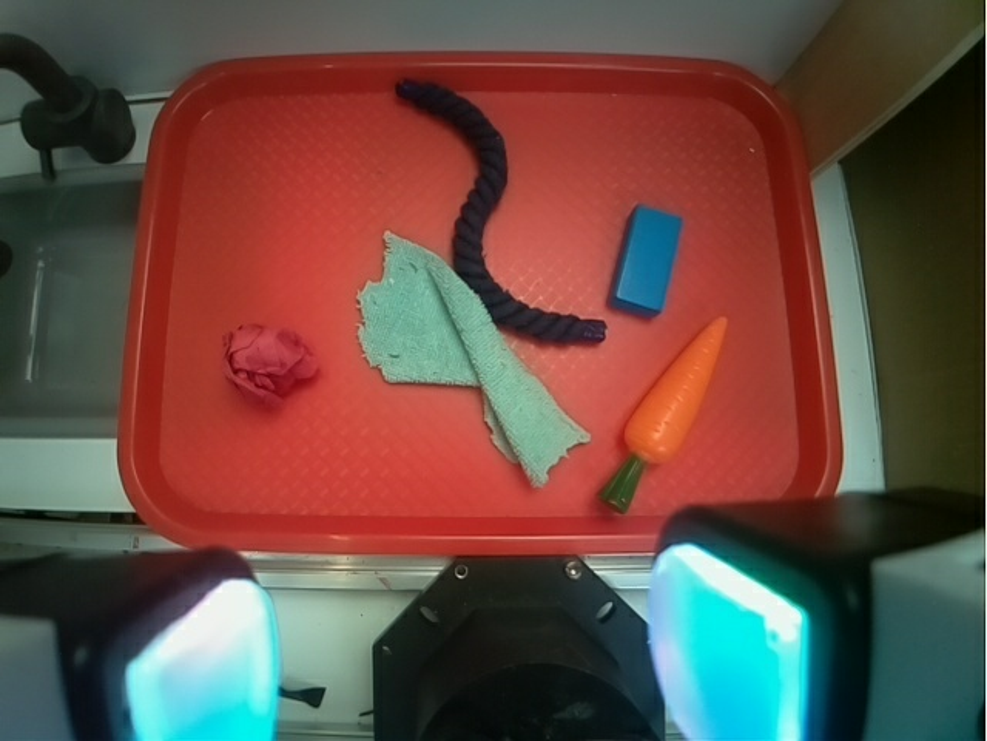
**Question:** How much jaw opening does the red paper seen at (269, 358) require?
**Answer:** 4.1 cm

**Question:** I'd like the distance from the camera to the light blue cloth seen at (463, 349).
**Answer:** 28.8 cm

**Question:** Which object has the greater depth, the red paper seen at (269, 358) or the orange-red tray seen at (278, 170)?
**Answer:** the orange-red tray

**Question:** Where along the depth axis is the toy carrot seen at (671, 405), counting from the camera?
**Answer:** 27.6 cm

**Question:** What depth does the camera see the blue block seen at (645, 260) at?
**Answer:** 29.0 cm

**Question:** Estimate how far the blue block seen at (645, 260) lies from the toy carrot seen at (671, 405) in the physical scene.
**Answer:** 8.4 cm

